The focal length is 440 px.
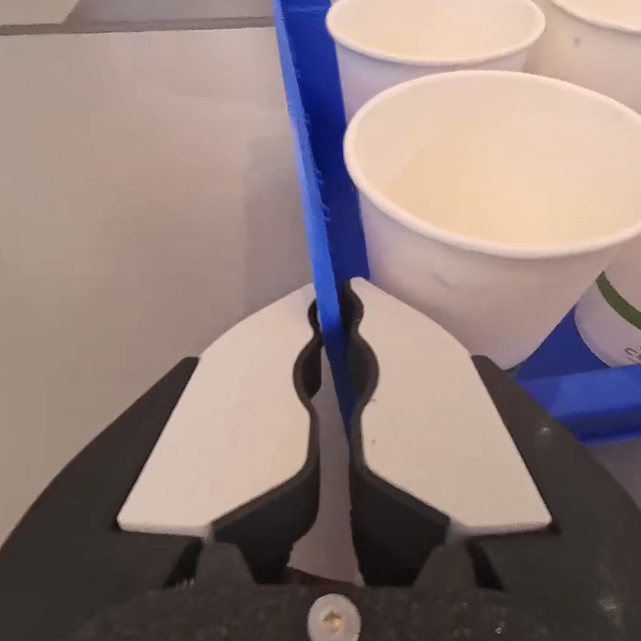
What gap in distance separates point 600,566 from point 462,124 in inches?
5.30

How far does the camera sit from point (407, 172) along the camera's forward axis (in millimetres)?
148

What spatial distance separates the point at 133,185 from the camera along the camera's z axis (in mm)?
312

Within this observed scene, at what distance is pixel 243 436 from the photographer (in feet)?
0.254

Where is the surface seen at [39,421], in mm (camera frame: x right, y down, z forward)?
(-129, 47, 211)

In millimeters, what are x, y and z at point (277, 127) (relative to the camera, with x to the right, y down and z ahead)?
(-32, -152, 347)

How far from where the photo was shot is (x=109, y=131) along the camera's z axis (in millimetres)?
353

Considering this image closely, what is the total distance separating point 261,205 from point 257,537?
0.251m

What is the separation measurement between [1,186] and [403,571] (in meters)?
0.351

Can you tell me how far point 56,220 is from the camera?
11.55 inches

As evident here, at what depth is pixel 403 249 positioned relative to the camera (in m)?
0.114

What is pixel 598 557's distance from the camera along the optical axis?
0.058m

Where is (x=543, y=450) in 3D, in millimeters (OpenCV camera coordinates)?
(38, 22, 72)

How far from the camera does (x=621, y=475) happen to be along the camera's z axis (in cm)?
18.0

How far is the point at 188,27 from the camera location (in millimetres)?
462
